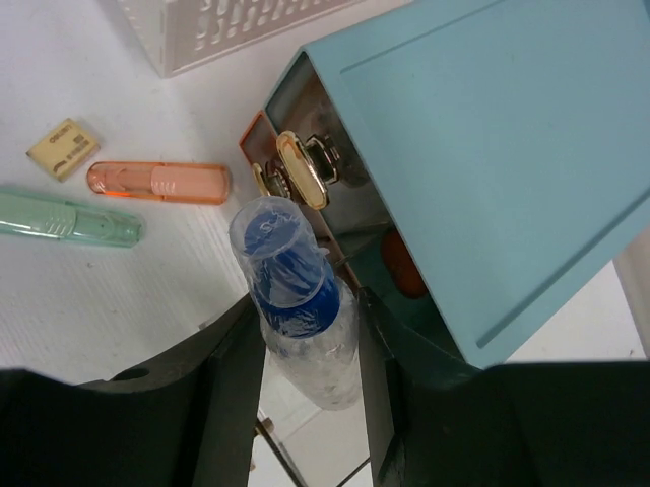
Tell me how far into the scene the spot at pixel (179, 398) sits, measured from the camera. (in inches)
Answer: 2.4 in from the camera.
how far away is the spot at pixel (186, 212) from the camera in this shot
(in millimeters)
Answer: 273 mm from the camera.
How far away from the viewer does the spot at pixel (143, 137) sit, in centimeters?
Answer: Depth: 26.5 cm.
